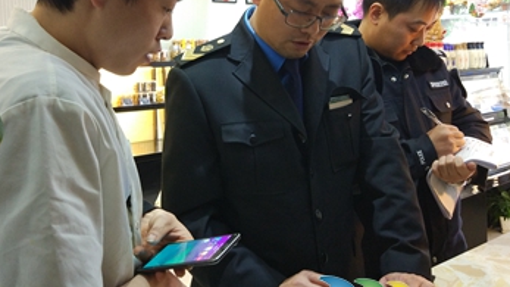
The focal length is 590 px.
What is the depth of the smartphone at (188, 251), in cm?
86.0
